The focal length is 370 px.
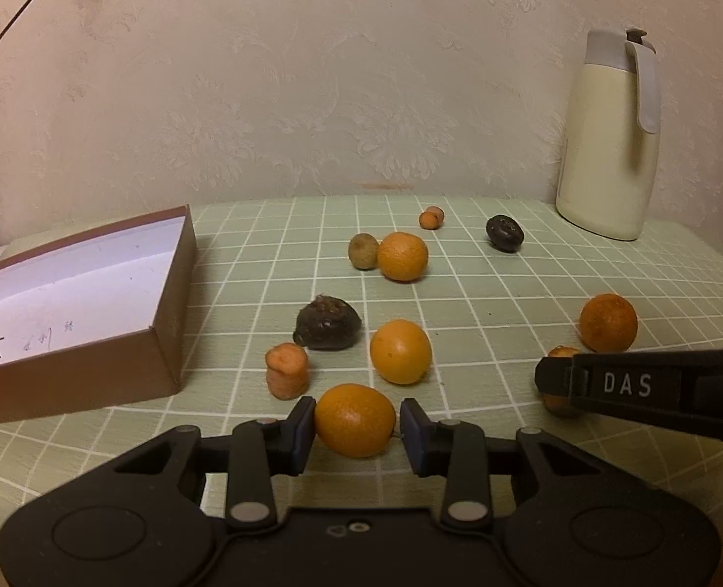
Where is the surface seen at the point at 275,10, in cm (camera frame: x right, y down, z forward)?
(-10.6, -35.9, 35.5)

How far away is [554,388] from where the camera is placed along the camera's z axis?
6.09 inches

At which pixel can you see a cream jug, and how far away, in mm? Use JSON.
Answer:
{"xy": [609, 136], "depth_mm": 331}

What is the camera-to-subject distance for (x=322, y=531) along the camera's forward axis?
5.4 centimetres

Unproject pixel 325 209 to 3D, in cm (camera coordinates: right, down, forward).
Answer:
(-4.2, -9.7, 42.0)

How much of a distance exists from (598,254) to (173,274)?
40.6cm

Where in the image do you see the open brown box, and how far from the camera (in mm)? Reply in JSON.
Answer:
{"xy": [120, 299], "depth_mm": 267}

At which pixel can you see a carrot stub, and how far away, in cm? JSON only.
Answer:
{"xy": [288, 376], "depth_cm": 17.7}

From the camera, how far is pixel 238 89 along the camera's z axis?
409 mm

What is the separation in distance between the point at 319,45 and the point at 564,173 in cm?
35.3

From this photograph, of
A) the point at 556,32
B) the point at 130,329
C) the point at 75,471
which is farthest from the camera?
the point at 556,32

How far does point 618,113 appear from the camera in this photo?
310 mm

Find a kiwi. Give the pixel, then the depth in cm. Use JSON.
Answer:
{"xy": [363, 250], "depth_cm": 29.1}

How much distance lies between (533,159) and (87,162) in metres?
0.667

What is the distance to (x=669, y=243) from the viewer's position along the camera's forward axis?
0.401m

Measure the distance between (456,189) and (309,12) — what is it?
316 millimetres

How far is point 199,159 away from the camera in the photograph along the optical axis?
0.453 meters

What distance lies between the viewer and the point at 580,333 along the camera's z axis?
22.1cm

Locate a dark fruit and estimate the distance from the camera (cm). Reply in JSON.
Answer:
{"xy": [327, 323], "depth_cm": 21.2}

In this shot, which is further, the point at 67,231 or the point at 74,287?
the point at 67,231

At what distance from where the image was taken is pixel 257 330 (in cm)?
23.8

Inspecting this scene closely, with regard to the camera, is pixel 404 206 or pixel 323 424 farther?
pixel 404 206

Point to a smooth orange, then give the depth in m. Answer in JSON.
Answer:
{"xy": [354, 420], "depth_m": 0.136}
